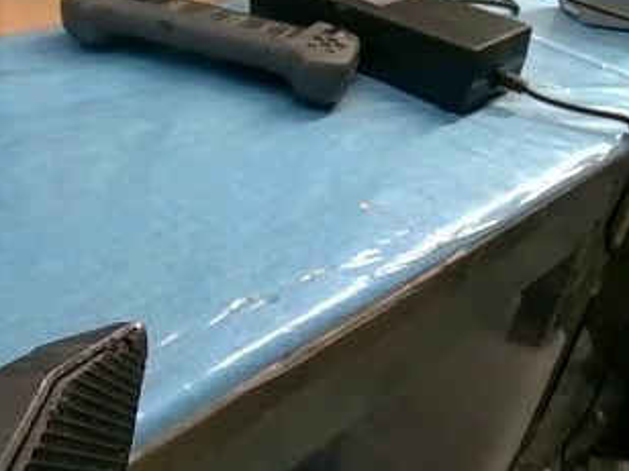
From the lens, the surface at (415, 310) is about 0.404 m away.
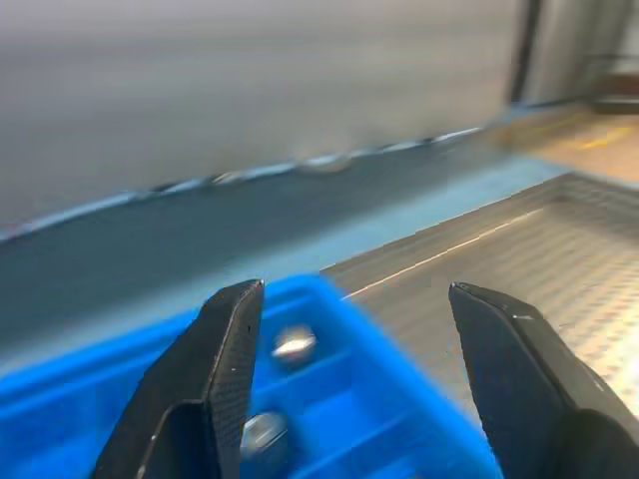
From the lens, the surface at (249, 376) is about 0.085 m away.
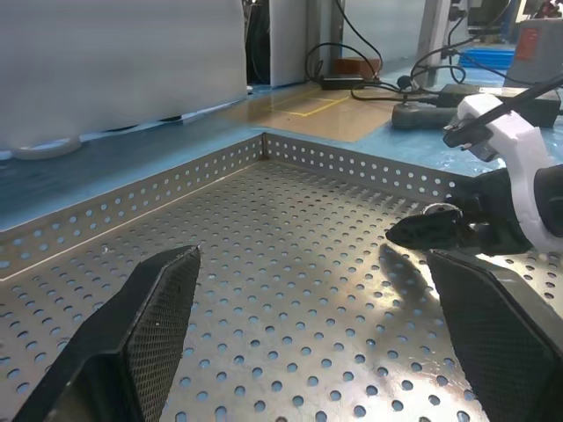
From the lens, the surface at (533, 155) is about 0.230 m away.
